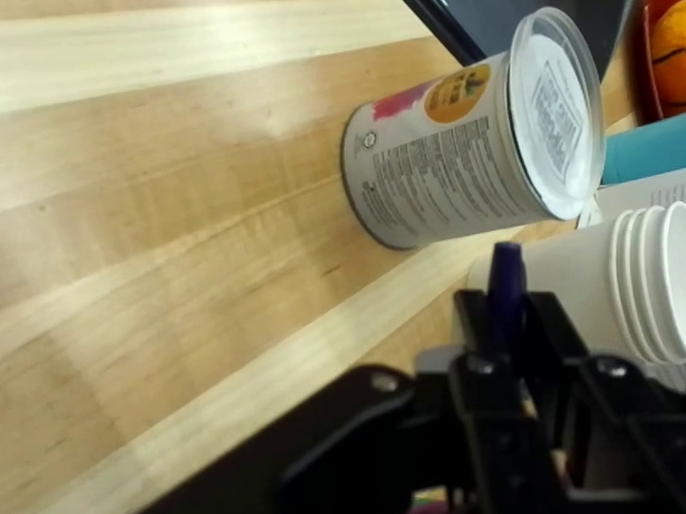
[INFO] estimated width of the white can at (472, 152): 6.8 centimeters.
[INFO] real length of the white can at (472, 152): 12.3 centimeters.
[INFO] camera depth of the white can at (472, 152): 25.8 centimeters.
